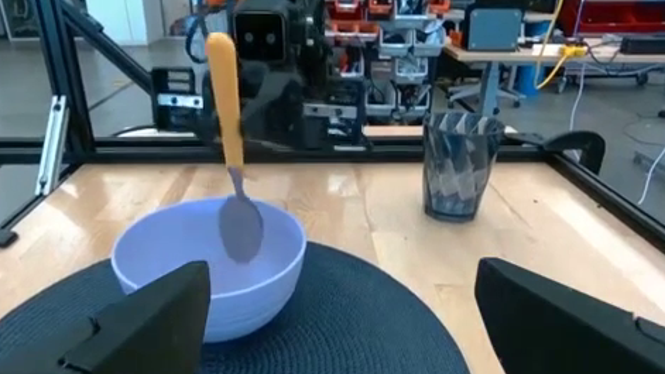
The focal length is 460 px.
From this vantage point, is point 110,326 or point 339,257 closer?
point 110,326

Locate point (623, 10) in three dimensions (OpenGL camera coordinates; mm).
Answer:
(2312, 1408, -3870)

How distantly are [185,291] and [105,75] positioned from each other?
455.3cm

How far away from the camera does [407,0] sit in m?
2.150

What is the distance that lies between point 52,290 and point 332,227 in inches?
11.50

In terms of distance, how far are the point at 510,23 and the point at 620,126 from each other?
2099 mm

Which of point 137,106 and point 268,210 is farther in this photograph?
point 137,106

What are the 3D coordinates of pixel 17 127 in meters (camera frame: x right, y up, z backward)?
(-2.085, 0.394, -2.868)

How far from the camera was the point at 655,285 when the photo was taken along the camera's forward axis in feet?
1.478

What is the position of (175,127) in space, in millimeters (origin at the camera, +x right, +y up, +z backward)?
(-142, 53, -405)

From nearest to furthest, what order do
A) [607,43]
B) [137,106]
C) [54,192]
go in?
[54,192]
[607,43]
[137,106]

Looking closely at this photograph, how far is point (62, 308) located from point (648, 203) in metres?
2.856

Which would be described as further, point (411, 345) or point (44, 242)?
point (44, 242)

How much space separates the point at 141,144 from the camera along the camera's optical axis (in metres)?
0.718

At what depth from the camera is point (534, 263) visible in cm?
47.8

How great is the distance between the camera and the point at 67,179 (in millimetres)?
624

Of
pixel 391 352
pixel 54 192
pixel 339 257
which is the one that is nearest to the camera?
pixel 391 352

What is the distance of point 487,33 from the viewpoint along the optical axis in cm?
222.0

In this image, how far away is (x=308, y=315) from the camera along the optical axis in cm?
38.5

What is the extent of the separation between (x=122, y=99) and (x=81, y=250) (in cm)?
355.3

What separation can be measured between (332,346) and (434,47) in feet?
6.561

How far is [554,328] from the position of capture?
8.1cm

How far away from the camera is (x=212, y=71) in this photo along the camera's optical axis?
0.286 meters
